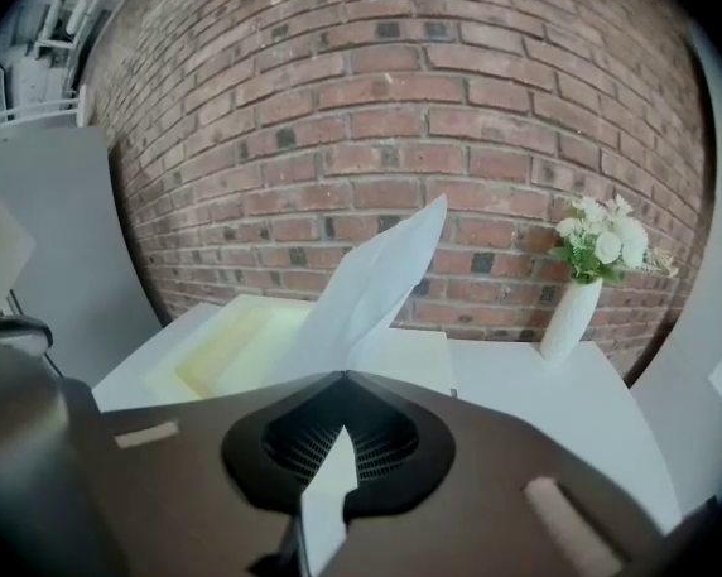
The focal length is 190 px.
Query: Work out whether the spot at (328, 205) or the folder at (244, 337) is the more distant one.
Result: The folder at (244, 337)
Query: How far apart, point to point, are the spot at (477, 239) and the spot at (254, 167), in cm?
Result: ~45.7 centimetres
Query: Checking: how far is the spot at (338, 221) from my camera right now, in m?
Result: ~0.345 metres
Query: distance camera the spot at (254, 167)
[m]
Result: ~0.313 metres
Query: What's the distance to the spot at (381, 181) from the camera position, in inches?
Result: ~11.7 inches
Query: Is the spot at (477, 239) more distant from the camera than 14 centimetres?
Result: Yes
